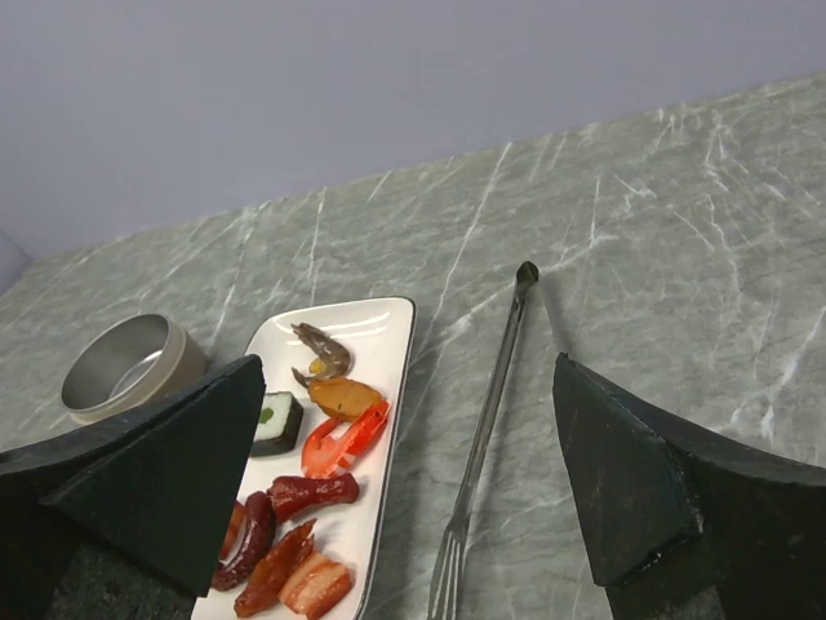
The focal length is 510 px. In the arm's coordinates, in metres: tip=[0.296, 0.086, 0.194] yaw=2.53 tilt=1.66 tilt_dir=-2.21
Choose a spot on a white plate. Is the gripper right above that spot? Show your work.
White plate: pixel (374, 328)
Spot straight below the gripper: (532, 575)
Gap right in the image: about -0.098 m
Gap up in the image: about 0.192 m
Image right, in the arm's axes = (cos(yaw), sin(yaw)) = (cos(2.53), sin(2.53)) = (-0.819, 0.574)
Image up, in the arm's axes = (-sin(yaw), cos(yaw)) = (-0.574, -0.819)
Move = gap right * image right + gap up * image up = -0.098 * (-0.819, 0.574) + 0.192 * (-0.574, -0.819) = (-0.030, -0.213) m
Target = tip + move = (0.296, 0.086) + (-0.030, -0.213) = (0.266, -0.127) m
Length of the move = sqrt((-0.030)^2 + (-0.213)^2) = 0.215 m
Lined up (within 0.02 m)? 0.215 >= 0.02, so no
